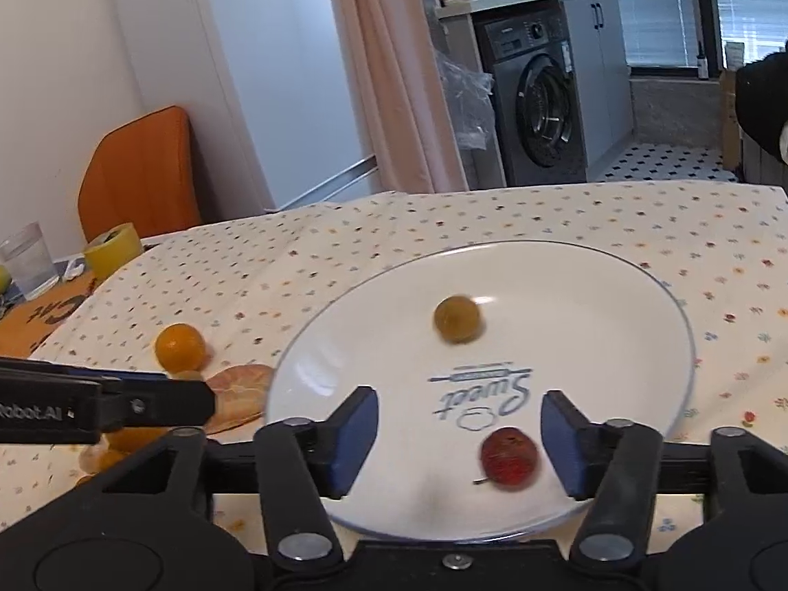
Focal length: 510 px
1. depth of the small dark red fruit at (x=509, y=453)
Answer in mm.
198 millimetres.
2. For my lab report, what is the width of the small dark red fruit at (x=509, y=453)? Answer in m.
0.024 metres.
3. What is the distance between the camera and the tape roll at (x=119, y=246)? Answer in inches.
21.1 inches.
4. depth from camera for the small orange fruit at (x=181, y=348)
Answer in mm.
321 millimetres.
